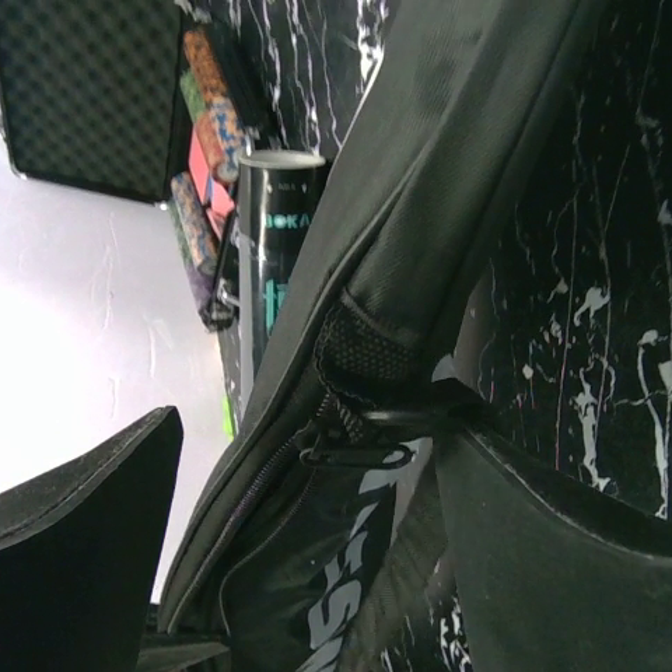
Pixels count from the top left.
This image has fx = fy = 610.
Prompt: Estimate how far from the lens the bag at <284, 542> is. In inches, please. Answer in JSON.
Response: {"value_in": 7.6}

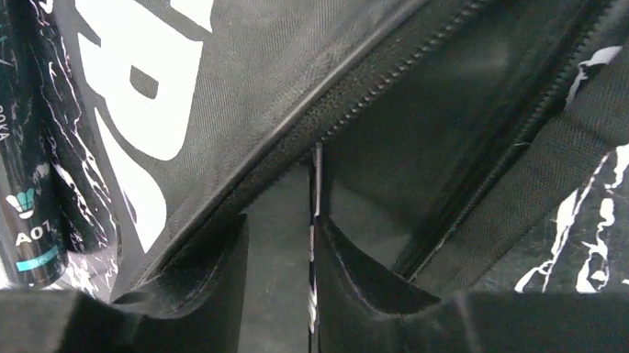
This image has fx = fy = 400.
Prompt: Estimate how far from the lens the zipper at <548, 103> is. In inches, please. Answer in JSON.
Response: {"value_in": 4.4}

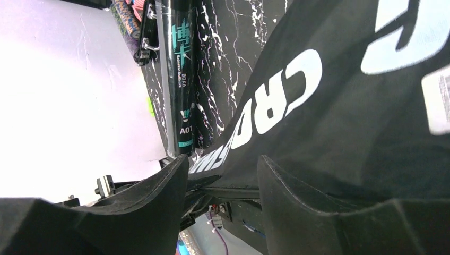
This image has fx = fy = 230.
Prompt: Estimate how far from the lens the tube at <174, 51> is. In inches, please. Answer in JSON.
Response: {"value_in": 16.3}

